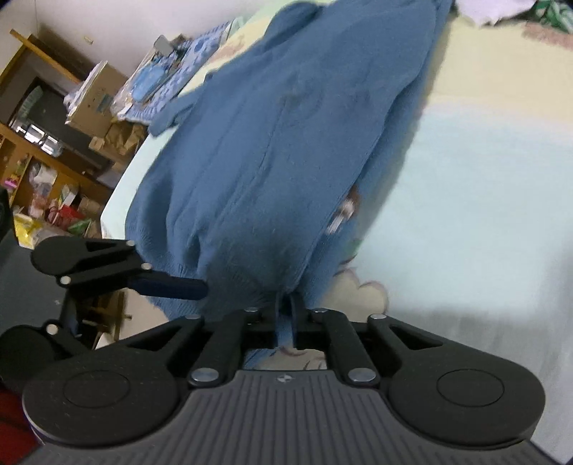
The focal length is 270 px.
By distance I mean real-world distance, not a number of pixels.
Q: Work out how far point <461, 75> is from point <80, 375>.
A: 12.1 inches.
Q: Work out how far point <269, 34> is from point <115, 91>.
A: 45.6 inches.
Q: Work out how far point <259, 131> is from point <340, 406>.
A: 10.1 inches.
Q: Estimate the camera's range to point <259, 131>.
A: 10.1 inches.
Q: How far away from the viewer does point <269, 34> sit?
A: 13.1 inches.
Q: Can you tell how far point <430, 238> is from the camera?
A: 5.9 inches.
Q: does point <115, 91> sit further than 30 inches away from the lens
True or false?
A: True.
